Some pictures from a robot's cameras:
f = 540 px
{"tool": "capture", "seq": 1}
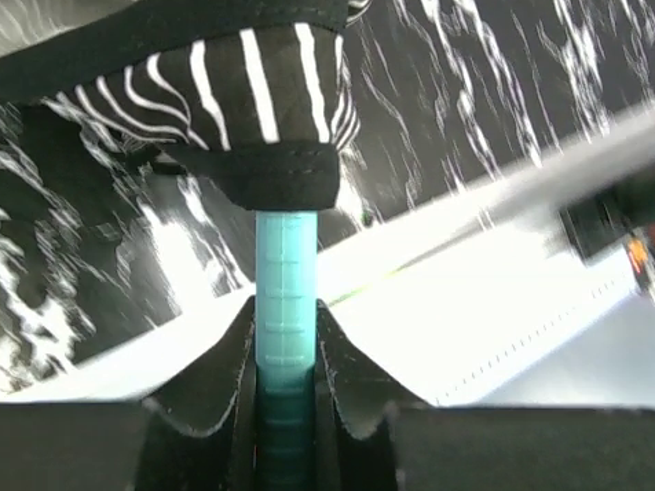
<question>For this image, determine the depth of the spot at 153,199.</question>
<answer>Approx. 15.1 inches</answer>
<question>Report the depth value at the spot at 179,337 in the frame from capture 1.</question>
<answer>Approx. 15.2 inches</answer>
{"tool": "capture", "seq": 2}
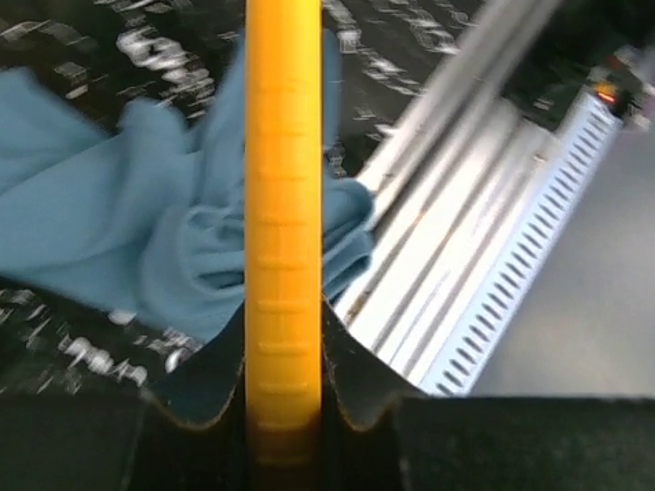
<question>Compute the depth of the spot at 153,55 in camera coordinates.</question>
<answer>Approx. 15.1 inches</answer>
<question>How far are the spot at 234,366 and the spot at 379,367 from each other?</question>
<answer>Approx. 1.0 inches</answer>
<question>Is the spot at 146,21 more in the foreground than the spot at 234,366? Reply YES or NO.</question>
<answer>NO</answer>
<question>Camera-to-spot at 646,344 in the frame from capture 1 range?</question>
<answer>Approx. 23.9 inches</answer>
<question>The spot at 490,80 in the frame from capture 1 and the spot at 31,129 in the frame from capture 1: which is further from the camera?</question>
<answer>The spot at 490,80 in the frame from capture 1</answer>
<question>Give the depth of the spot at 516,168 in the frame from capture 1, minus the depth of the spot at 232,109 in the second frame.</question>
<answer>7.0 inches</answer>
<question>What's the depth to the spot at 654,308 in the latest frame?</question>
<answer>Approx. 20.0 inches</answer>
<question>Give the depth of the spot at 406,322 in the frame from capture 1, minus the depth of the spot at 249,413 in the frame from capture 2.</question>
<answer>15.5 inches</answer>
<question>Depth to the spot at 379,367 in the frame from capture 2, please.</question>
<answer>Approx. 3.6 inches</answer>
